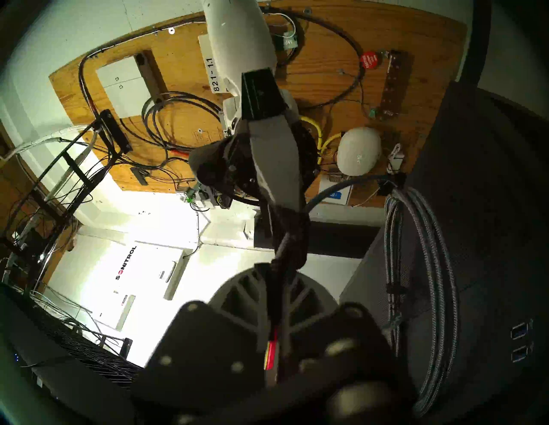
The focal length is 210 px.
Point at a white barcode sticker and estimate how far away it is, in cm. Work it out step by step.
Pixel: (218, 87)
Endpoints: (199, 35), (220, 93)
Size in pixels = √((220 − 199)² + (93 − 35)²) = 62 px
True size ≈ 24.9 cm
Depth = focal length × true size ÷ size in pixels = 210 × 24.9 ÷ 62 = 84.3 cm
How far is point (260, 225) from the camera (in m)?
1.769
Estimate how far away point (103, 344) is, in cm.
130.0
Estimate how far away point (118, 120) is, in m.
1.231
